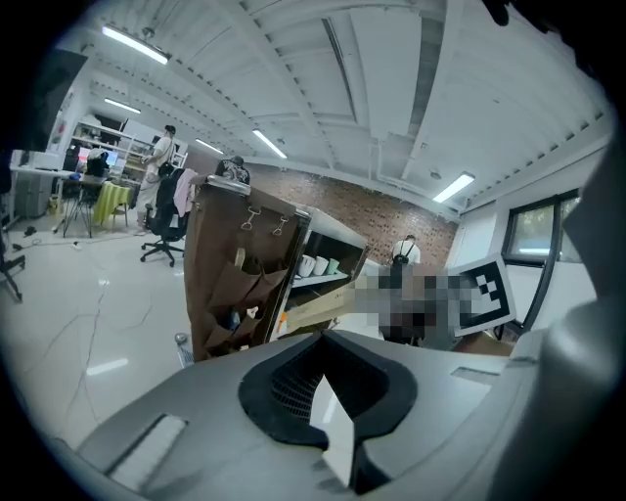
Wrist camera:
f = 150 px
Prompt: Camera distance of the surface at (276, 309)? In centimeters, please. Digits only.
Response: 54.5

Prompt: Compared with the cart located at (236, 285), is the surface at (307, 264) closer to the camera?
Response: no

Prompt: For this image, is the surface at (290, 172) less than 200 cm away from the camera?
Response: no

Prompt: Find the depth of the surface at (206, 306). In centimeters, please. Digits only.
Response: 33.8

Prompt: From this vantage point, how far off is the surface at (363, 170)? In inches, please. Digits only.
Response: 123.3

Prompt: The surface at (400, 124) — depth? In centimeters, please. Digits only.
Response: 124.8

